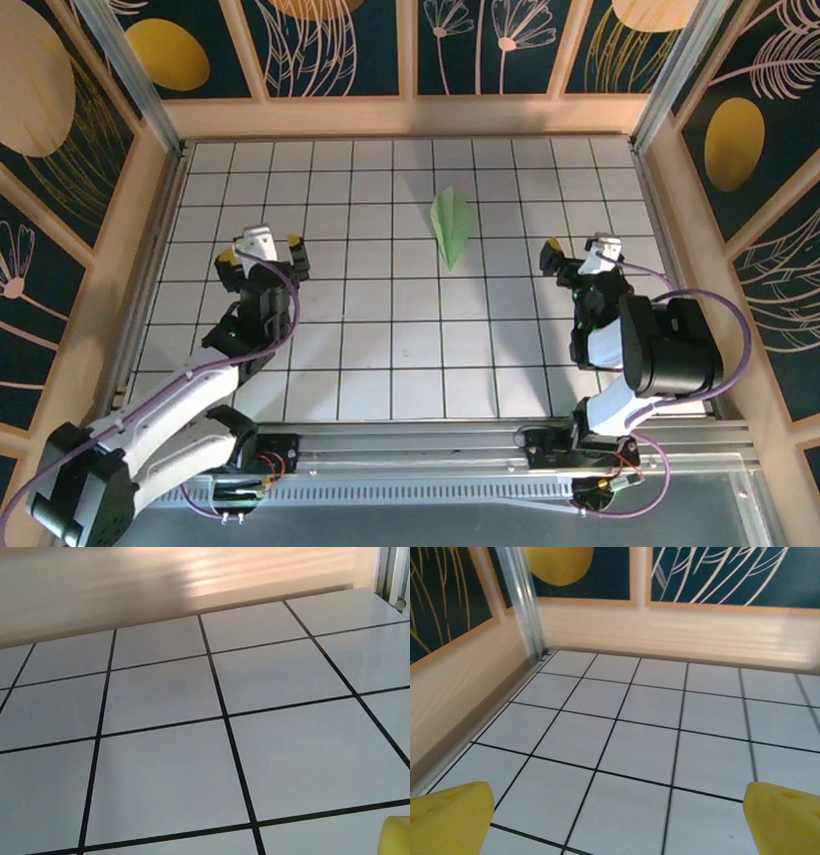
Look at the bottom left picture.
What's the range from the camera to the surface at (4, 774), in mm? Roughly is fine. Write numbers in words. two hundred seventy-nine millimetres
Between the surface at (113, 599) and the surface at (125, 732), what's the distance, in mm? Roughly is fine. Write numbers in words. two hundred thirty millimetres
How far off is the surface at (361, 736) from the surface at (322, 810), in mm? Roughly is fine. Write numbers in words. seventy millimetres
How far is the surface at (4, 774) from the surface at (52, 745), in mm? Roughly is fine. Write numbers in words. forty-one millimetres
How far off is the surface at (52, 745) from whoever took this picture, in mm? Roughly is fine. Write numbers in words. three hundred one millimetres
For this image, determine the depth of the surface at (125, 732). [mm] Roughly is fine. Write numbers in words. three hundred five millimetres
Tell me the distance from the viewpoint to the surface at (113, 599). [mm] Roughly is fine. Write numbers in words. four hundred seventy-four millimetres
